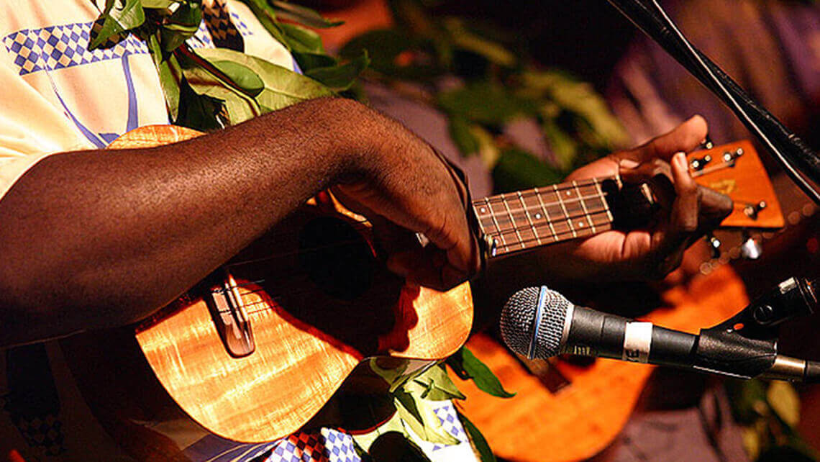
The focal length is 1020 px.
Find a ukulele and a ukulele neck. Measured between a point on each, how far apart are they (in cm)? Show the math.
Ukulele: pixel (334, 302), depth: about 79.0 cm
Ukulele neck: pixel (556, 212), depth: about 93.6 cm
Offset across the image: about 20.5 cm
Depth offset = 93.6 - 79.0 = 14.6 cm
Straight-line distance = sqrt(offset across the image^2 + depth offset^2) = sqrt(20.5^2 + 14.6^2) = 25.2 cm
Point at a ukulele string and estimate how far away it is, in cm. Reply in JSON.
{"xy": [482, 216], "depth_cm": 88.0}
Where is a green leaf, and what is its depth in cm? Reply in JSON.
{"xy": [272, 80], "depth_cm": 88.1}
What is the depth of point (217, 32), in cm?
87.6
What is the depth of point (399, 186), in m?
0.760
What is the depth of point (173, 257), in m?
0.655
